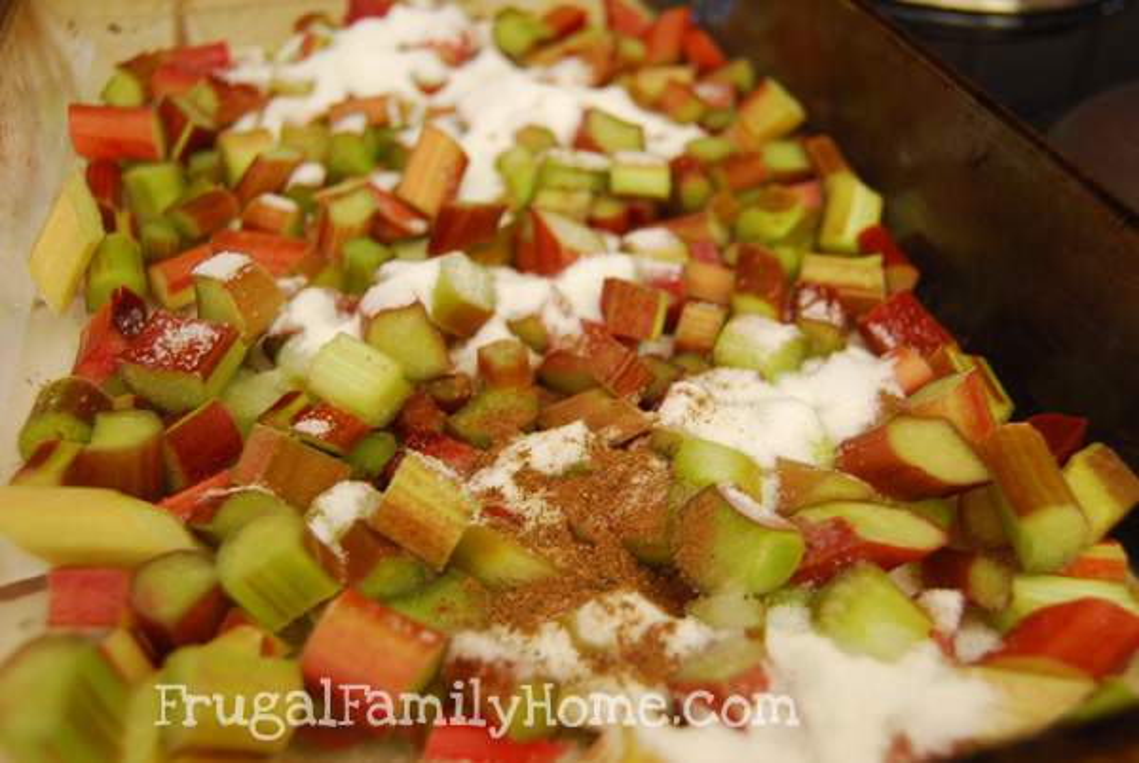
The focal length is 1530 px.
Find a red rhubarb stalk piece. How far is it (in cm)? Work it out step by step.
Location: (116, 131)
Endpoints: (69, 126), (164, 141)
Apparent size = √((164 - 69)² + (141 - 126)²) = 96 px
Actual size ≈ 2.4 cm
Distance = focal length · actual size / apparent size = 1530 · 2.4 / 96 = 38.2 cm
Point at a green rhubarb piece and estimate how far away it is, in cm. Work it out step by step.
Location: (65, 243)
Endpoints: (52, 310), (82, 173)
Apparent size = √((82 - 52)² + (310 - 173)²) = 140 px
Actual size ≈ 3.2 cm
Distance = focal length · actual size / apparent size = 1530 · 3.2 / 140 = 35.0 cm
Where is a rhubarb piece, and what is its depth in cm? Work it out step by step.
Location: (914, 458)
Endpoints: (840, 452), (988, 469)
Apparent size = √((988 - 840)² + (469 - 452)²) = 149 px
Actual size ≈ 2.9 cm
Distance = focal length · actual size / apparent size = 1530 · 2.9 / 149 = 29.8 cm
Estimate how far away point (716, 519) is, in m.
0.277
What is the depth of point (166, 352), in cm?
31.1
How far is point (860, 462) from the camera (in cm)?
30.2
